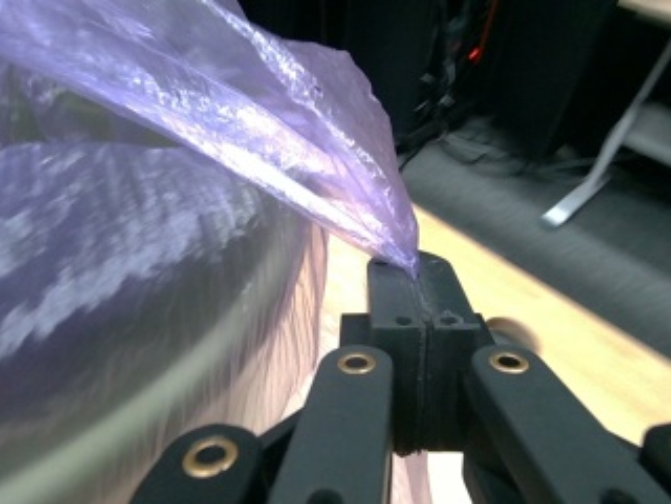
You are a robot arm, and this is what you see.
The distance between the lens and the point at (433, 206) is 1.6 meters.
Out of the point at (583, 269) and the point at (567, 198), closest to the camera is the point at (583, 269).
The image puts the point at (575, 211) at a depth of 1.6 meters.
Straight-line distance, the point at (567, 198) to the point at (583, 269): 0.4 meters.
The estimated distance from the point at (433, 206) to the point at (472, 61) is 0.7 meters.
